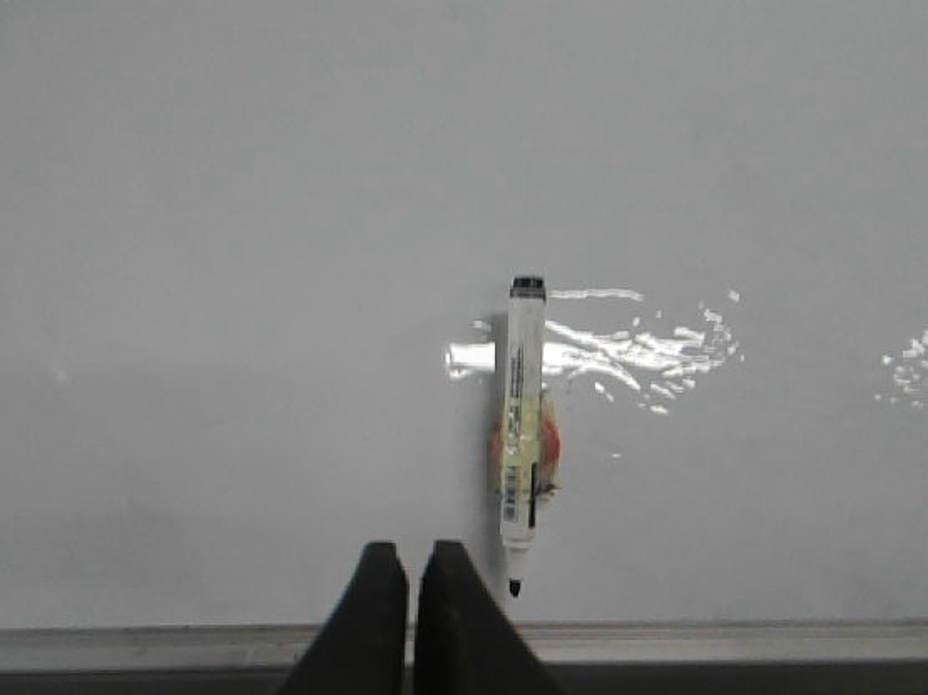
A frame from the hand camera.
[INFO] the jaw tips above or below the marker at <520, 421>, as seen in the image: below
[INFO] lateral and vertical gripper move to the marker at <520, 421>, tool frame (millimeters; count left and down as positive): (-47, 69)
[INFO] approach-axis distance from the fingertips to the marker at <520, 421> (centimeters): 21.4
